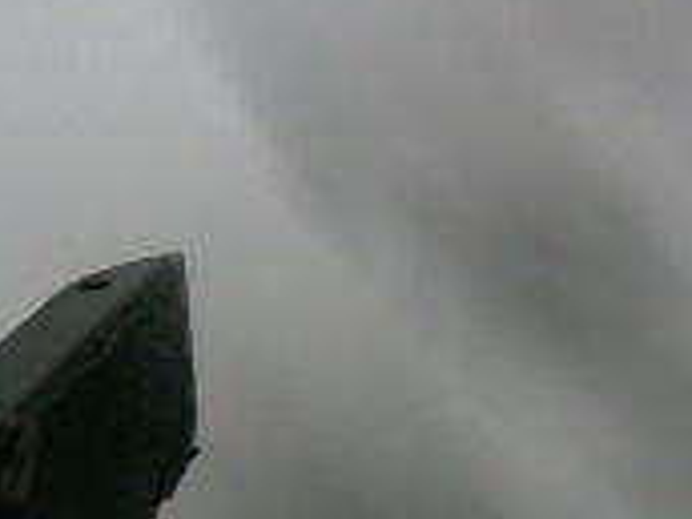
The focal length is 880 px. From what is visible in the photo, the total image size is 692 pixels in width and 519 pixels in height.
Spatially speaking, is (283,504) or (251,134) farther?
(283,504)

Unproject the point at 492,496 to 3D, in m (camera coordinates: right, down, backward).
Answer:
(0.027, 0.043, -0.155)

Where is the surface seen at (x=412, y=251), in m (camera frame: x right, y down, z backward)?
(0.011, -0.001, -0.140)

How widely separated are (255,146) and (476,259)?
0.127 feet

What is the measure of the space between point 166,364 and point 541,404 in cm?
8.1

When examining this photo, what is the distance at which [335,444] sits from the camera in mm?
155

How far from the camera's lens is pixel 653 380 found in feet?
0.47

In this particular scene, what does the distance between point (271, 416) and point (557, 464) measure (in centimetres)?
5.1

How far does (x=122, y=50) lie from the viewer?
136 mm

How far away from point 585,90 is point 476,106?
0.054 feet

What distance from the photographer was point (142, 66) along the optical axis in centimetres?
13.6

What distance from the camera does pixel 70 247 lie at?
14.9 cm

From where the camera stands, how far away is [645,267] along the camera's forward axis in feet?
0.44

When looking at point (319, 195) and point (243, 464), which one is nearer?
point (319, 195)

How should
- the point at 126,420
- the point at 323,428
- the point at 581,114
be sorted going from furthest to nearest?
the point at 323,428 > the point at 581,114 > the point at 126,420

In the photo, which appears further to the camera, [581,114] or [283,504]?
[283,504]

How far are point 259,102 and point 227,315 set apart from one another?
3.7 cm

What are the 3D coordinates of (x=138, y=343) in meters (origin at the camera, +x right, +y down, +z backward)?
(-0.017, 0.007, -0.078)

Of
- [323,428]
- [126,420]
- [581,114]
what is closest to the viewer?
[126,420]

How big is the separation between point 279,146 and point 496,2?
0.04 meters

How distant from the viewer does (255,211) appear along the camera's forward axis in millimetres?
142

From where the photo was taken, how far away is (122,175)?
0.14 m

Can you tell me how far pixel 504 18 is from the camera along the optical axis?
4.93 inches
